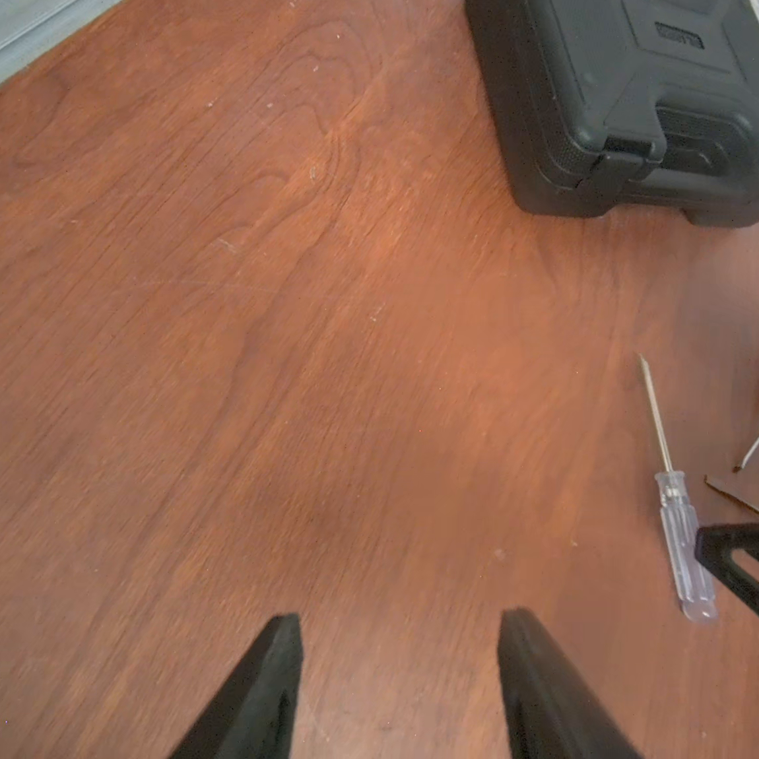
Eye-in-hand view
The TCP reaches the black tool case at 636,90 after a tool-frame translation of 0.137 meters right, 0.108 meters up and 0.243 meters forward.
